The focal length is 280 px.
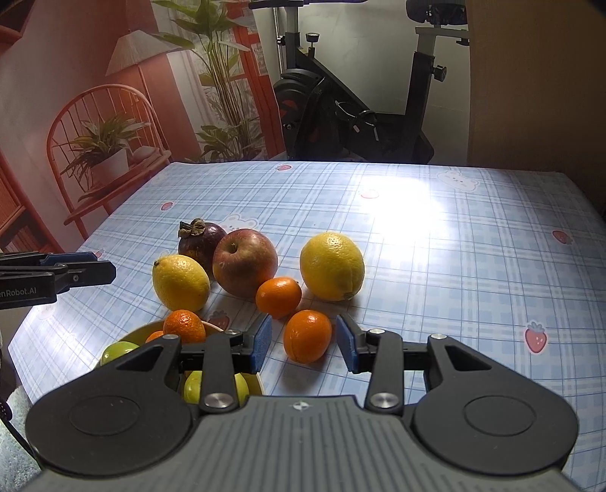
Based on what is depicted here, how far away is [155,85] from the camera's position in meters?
0.76

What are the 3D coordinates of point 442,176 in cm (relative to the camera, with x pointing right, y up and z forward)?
(21.1, 10.9, 37.3)

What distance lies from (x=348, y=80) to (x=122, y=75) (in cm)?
101.0

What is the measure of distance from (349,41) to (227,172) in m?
1.05

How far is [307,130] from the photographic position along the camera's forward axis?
3.929 feet

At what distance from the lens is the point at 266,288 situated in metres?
0.24

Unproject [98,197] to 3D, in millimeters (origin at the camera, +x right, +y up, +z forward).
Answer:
(-696, 182, 783)

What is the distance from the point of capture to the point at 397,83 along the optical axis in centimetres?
105.6

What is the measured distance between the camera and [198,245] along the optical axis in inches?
11.27

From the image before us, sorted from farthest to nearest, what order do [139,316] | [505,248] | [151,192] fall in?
[151,192] > [139,316] > [505,248]

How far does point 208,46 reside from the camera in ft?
2.64

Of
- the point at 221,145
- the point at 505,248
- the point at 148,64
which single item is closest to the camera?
the point at 505,248

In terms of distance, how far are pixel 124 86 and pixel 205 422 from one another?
3.345 feet

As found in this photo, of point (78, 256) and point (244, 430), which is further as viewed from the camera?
point (78, 256)

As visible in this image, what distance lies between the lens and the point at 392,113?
0.87 m

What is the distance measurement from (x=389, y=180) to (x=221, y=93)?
2.816ft

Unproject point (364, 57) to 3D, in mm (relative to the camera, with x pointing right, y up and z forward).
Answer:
(296, 891, 1064)

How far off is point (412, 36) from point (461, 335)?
1.20 metres

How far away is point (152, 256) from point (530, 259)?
19.10 inches

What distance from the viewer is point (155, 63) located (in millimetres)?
712

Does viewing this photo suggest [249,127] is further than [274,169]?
Yes

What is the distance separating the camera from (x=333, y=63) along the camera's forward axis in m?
1.17
